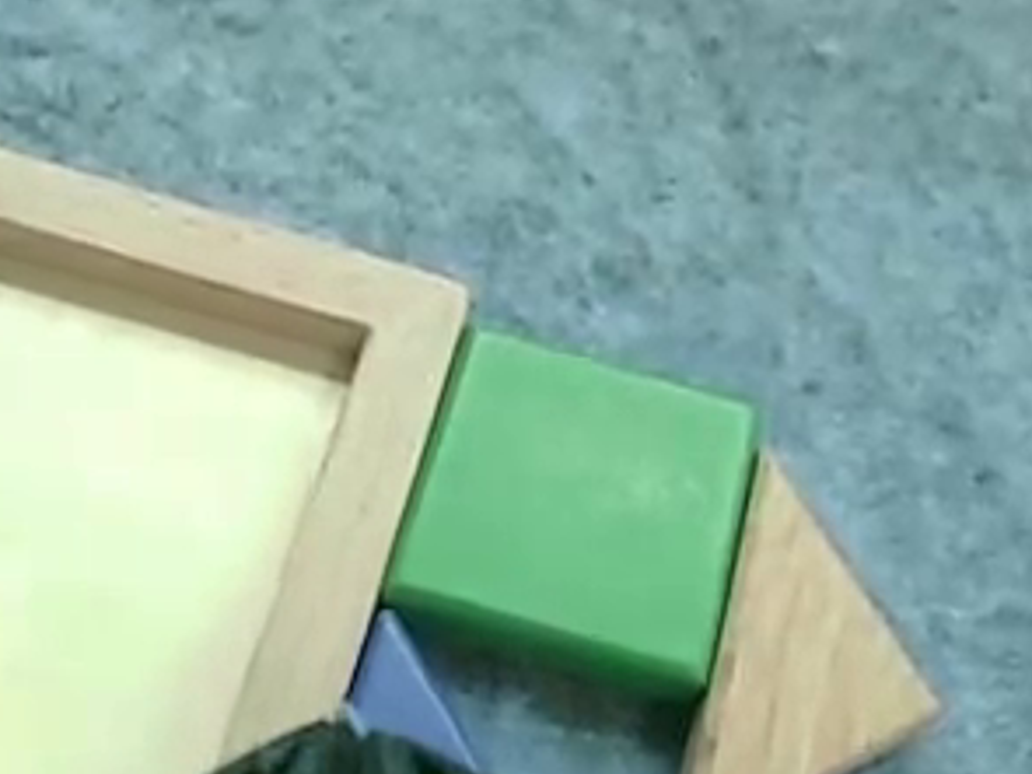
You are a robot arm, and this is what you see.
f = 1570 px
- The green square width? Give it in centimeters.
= 3.5
